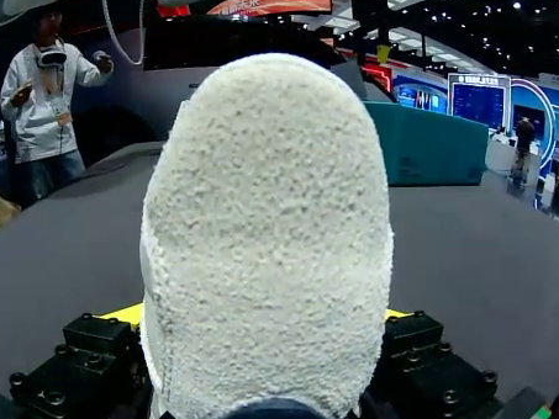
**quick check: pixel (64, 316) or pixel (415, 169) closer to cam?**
pixel (64, 316)

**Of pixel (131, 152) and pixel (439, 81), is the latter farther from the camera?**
yep

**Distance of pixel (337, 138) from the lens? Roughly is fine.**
0.05 m

